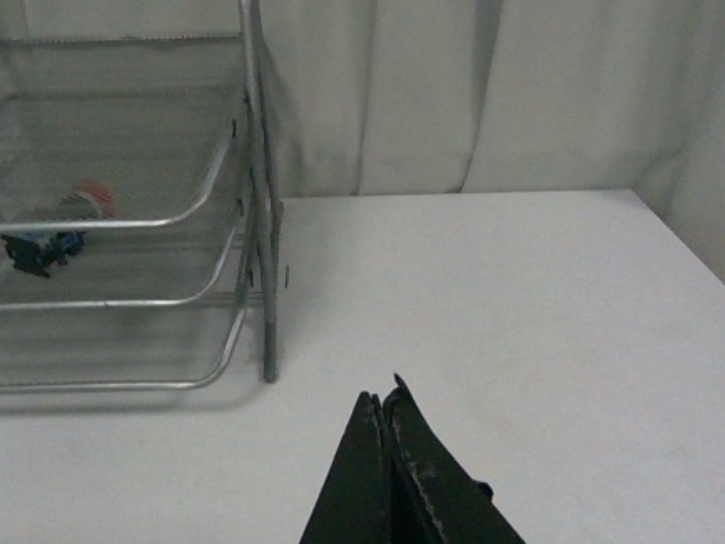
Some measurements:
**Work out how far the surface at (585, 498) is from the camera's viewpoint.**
approx. 41.3 cm

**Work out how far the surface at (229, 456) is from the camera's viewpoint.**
approx. 42.4 cm

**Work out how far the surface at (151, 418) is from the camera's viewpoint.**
approx. 44.7 cm

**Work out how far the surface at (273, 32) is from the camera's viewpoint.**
approx. 61.2 cm

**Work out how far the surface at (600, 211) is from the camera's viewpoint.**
approx. 70.4 cm

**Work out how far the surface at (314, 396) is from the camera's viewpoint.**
approx. 47.2 cm

